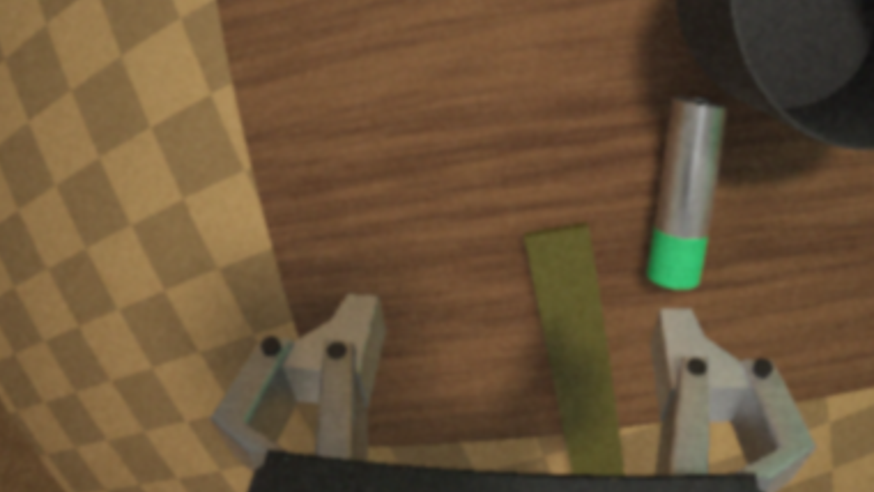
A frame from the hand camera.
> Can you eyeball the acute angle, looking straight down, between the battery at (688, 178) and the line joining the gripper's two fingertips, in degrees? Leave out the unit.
88
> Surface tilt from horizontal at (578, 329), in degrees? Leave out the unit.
0
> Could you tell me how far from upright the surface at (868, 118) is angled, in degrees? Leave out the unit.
0
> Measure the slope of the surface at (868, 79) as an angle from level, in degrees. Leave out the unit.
89
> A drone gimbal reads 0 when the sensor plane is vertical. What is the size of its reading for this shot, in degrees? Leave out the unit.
67
